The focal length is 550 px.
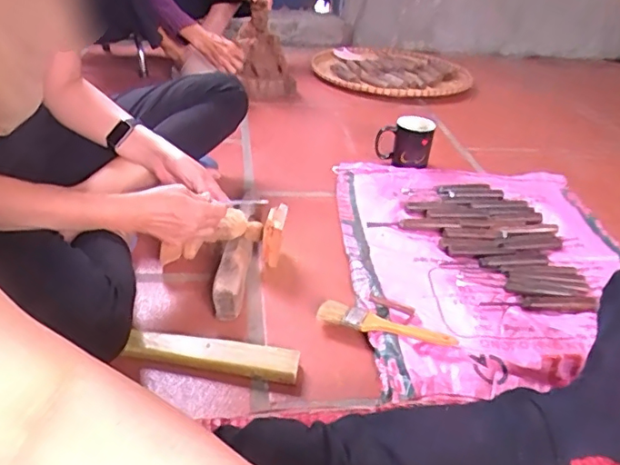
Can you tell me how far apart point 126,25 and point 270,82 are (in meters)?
0.375

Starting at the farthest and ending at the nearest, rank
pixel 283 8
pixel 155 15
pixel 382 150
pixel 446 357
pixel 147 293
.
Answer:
pixel 283 8
pixel 155 15
pixel 382 150
pixel 147 293
pixel 446 357

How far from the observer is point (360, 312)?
0.738 meters

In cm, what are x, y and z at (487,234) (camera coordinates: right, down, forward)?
(30.1, 0.4, 92.6)

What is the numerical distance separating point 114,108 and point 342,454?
63.6cm

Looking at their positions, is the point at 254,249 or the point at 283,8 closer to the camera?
the point at 254,249

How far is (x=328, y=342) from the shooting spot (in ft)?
2.318

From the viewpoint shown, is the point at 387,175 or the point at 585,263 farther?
the point at 387,175

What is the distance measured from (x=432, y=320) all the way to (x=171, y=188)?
0.399 meters

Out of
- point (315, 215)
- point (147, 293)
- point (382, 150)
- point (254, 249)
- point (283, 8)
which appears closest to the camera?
point (147, 293)

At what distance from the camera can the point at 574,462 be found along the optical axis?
564mm

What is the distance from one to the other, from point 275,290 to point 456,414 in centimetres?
34.6

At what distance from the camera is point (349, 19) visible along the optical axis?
1.727m

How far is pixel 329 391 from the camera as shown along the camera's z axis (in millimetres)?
650

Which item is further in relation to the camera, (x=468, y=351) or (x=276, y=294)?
(x=276, y=294)

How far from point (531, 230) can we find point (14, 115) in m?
0.813

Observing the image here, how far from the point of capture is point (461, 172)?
1104mm

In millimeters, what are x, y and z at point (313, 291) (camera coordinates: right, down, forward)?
(5, 84, 785)

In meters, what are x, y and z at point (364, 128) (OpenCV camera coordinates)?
(0.128, -0.246, 1.291)

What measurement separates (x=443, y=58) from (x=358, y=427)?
1433 millimetres

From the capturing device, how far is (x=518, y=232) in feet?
3.076

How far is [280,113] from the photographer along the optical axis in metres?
1.397

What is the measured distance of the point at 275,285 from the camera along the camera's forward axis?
818 millimetres
